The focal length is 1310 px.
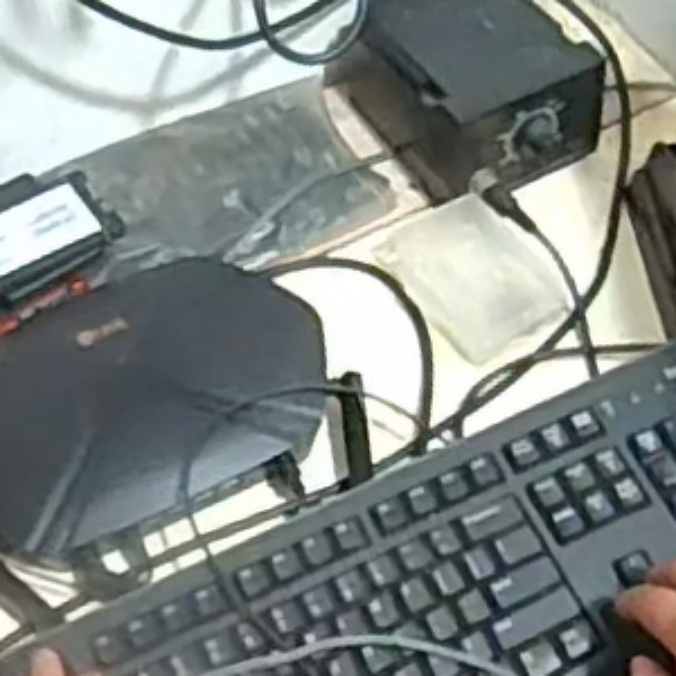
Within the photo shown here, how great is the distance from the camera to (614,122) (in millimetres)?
917

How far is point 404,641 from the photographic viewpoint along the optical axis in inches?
26.53

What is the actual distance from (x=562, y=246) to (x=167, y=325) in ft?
0.866

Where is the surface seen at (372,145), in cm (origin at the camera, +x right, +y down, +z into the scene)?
(2.4, -13.5, 91.9)

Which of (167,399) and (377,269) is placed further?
(377,269)

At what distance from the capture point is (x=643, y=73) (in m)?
0.966

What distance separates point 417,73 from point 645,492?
0.990 feet

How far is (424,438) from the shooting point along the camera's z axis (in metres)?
0.782

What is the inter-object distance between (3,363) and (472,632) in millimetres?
321

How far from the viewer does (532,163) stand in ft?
2.810

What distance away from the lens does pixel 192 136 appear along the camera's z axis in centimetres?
87.0

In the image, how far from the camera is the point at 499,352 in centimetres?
81.1

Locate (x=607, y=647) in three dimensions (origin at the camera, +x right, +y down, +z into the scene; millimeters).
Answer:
(137, 158, 680)

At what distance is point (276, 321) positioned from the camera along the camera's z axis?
78.7 centimetres

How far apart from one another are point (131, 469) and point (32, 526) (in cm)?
6.4

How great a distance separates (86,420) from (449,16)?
35.1 centimetres

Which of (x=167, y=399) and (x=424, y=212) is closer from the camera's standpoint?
(x=167, y=399)

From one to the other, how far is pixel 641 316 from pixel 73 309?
13.95 inches

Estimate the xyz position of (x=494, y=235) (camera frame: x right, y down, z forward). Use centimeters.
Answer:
(9.9, -6.5, 84.0)

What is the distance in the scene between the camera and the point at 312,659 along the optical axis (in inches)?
26.38
